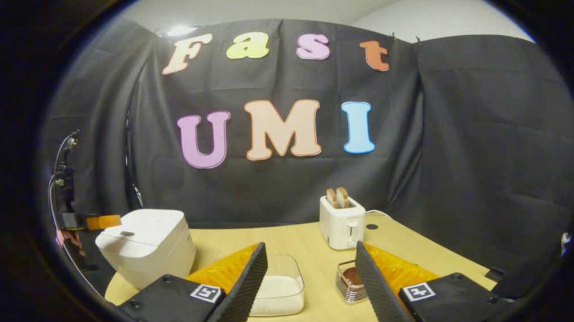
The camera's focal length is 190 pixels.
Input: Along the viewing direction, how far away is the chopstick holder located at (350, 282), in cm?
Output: about 28.1 cm
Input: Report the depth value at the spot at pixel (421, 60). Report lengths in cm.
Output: about 81.1 cm
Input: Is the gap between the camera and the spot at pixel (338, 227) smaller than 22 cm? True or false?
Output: false
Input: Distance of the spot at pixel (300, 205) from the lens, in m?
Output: about 0.886 m
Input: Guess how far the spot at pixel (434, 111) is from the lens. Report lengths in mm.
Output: about 784 mm
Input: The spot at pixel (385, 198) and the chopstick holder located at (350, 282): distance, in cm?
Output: about 71.6 cm
